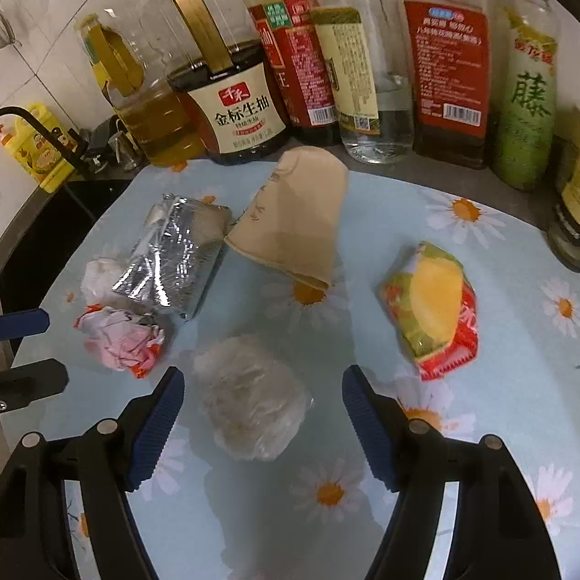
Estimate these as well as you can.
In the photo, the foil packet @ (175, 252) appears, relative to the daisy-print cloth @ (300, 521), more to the left.
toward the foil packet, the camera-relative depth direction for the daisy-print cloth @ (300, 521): farther
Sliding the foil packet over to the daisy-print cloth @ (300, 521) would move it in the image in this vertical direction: down.
